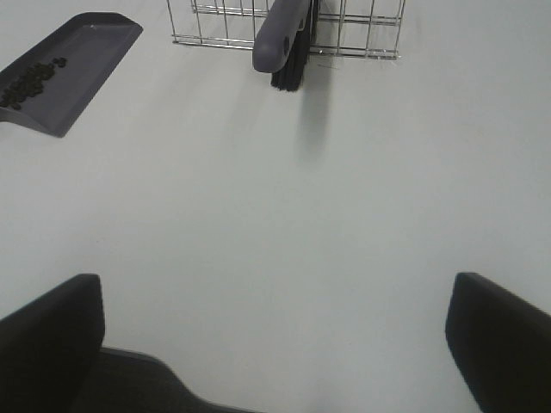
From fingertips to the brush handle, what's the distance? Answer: 311 mm
